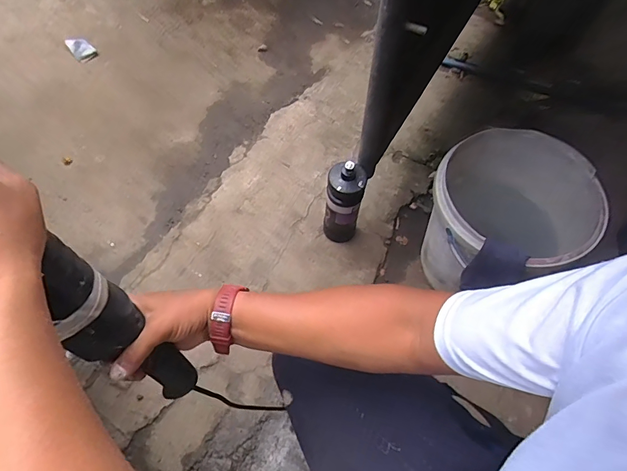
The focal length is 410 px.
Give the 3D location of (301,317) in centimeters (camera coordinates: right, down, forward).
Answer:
(-1.3, 9.0, 45.3)

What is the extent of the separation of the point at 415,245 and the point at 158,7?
123.3 centimetres

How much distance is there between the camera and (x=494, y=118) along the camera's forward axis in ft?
4.191

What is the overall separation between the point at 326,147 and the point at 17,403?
1.060 meters

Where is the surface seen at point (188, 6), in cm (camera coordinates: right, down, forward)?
(-44.4, -81.4, 147.1)

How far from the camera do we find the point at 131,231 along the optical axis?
1050mm

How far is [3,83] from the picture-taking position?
4.182 ft

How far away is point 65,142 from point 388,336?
114.3 centimetres

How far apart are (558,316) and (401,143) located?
937 mm

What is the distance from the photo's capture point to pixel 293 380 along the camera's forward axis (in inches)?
23.00

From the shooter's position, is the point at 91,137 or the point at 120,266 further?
the point at 91,137

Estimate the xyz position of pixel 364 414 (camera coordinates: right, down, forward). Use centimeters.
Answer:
(6.5, 22.7, 52.4)

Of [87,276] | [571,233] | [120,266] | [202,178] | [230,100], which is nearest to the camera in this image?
[87,276]

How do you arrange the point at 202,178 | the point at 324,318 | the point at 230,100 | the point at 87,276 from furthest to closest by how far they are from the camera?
the point at 230,100 → the point at 202,178 → the point at 324,318 → the point at 87,276

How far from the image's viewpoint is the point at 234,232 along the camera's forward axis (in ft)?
3.399

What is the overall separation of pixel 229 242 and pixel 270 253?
105 mm

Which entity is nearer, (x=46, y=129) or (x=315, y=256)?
(x=315, y=256)

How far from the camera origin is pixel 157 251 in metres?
1.019

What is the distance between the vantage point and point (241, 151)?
116.9cm

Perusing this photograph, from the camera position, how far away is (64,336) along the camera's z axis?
1.219 feet

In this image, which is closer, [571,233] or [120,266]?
[571,233]

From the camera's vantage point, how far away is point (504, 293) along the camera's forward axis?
1.160 ft

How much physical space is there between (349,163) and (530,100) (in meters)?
0.794
